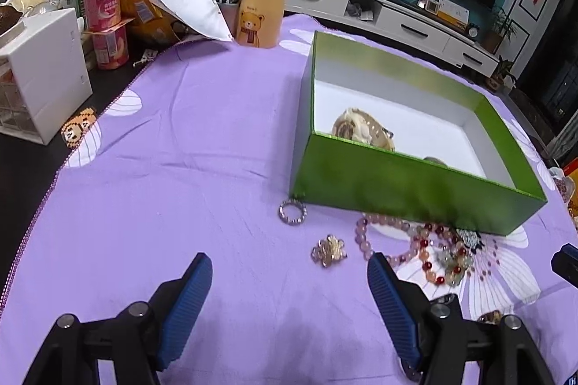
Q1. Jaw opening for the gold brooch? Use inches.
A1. 1.1 inches.

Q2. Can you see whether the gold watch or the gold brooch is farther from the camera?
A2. The gold watch.

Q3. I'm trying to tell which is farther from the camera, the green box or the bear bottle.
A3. The bear bottle.

